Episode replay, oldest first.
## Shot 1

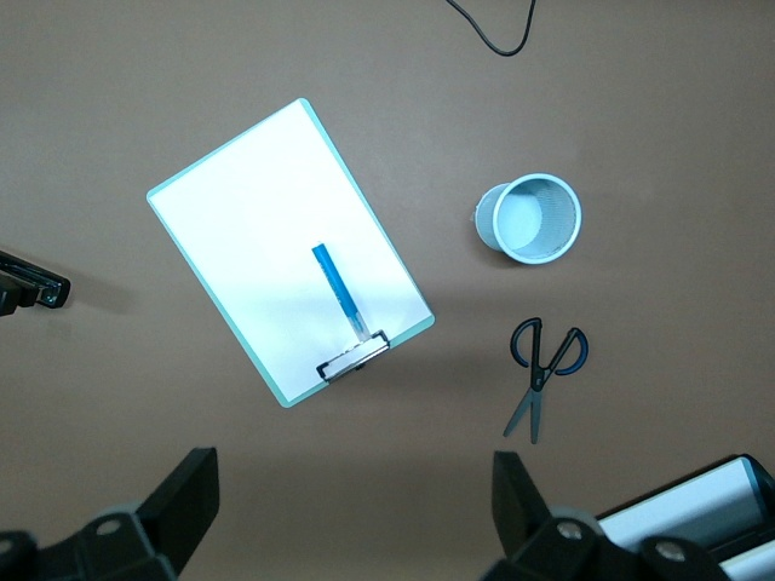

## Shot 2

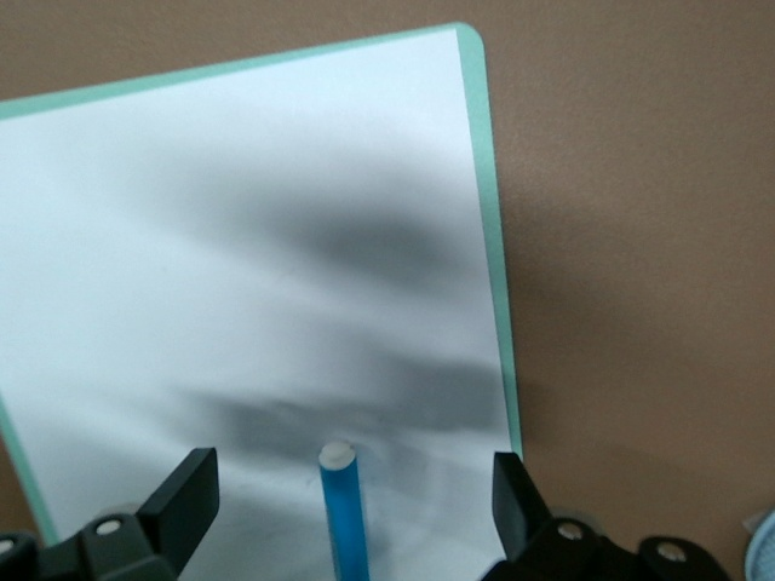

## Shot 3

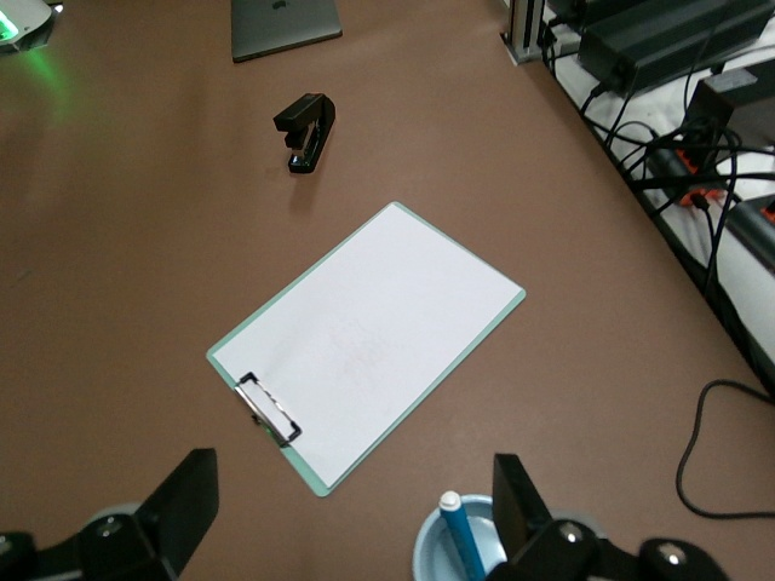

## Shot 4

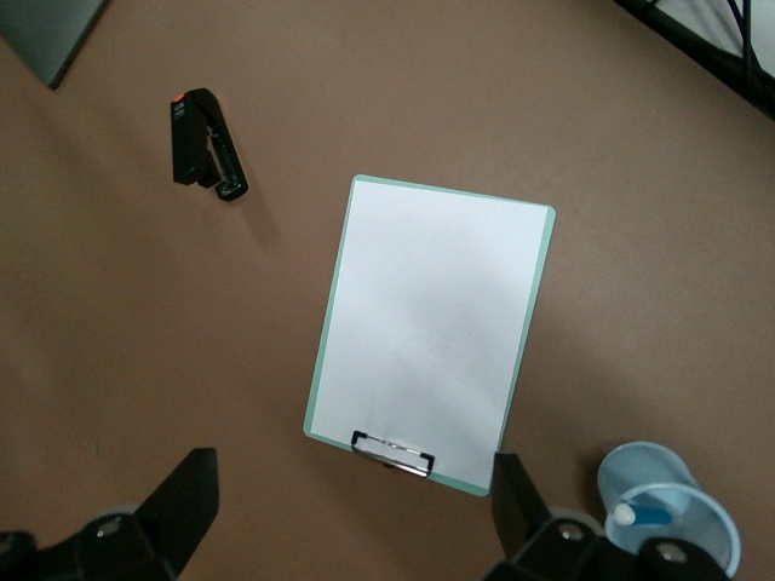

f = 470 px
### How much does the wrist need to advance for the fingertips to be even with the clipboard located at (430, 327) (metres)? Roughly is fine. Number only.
0.34

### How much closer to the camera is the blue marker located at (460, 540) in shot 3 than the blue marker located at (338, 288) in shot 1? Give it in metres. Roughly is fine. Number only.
0.23

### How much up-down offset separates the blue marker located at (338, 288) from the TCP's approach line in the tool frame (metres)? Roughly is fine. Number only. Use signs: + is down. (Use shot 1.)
-0.02

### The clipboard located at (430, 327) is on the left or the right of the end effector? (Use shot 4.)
right

